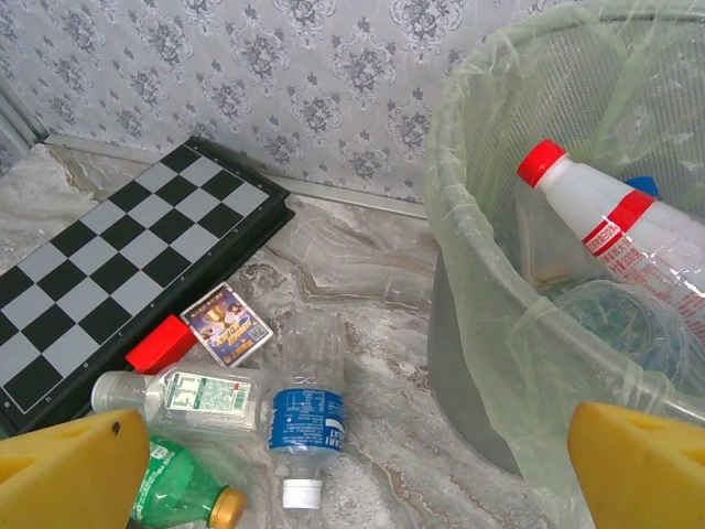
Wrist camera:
Which side of the image is free of the white bottle near x=650, y=245, right or left?
Left.

In a mirrored, selfie-style preview of this shot, which way from the blue-labelled bottle near x=306, y=430 is the white bottle near x=650, y=245: right or left?
Left.

Suppose the gripper picks items starting from the bottom of the frame and working up. Which of the white bottle near x=650, y=245 or the blue-labelled bottle near x=306, y=430 does it pick second?
The white bottle.

